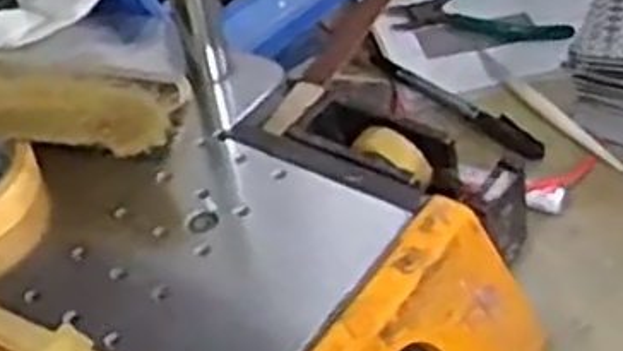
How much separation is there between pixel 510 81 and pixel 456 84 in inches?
1.54

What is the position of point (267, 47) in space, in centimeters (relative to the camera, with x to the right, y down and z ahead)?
(-2.9, -8.6, 74.7)

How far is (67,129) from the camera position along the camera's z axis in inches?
21.74

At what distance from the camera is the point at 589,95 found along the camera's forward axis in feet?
2.17

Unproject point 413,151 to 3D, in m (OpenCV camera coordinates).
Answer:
(0.054, -0.013, 0.590)

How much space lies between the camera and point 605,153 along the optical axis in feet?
2.17

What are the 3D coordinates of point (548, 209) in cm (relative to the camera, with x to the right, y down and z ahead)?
(13.5, 2.0, 63.0)

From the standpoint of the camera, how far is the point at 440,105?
2.303ft

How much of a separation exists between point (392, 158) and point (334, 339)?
13.6 centimetres

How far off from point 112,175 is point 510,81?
273 millimetres

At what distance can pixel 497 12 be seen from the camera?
0.79 m

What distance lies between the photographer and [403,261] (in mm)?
512

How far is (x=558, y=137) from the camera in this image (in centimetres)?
68.2

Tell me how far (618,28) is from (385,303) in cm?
25.0

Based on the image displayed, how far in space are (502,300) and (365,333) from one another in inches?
3.28

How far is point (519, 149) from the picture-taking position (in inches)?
26.93

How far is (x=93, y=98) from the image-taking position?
557mm
